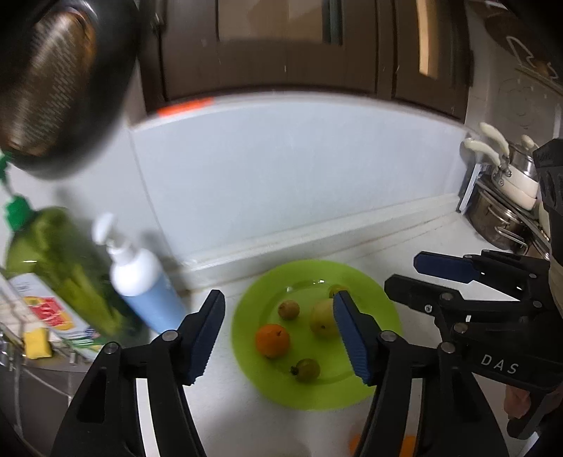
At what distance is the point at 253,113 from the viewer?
20.5cm

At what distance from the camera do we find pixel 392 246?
0.38 m

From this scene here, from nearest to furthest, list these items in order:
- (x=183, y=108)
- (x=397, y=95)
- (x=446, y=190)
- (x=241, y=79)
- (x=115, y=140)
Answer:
(x=115, y=140) < (x=183, y=108) < (x=241, y=79) < (x=397, y=95) < (x=446, y=190)

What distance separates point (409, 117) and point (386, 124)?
5.8 centimetres

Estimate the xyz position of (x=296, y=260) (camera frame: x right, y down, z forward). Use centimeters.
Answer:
(2.8, 3.5, 35.2)

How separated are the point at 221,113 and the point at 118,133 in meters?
0.12

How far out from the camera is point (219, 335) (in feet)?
0.85

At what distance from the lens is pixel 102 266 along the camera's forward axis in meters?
0.18

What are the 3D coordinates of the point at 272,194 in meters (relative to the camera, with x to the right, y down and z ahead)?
(-0.008, -0.057, 0.280)

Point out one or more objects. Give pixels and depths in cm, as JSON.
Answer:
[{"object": "large yellow-green fruit", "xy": [322, 318], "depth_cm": 23.2}, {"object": "lime-green plate", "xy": [373, 288], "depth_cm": 28.9}]

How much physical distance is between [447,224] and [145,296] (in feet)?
2.08

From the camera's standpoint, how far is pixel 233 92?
0.23 metres

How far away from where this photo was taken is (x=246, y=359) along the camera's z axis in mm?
219

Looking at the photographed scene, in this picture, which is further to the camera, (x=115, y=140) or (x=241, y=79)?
(x=241, y=79)

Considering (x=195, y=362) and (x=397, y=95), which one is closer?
(x=195, y=362)

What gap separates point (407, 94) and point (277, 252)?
1.319 ft

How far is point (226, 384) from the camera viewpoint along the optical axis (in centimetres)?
20.8

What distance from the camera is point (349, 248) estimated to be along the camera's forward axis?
381 millimetres
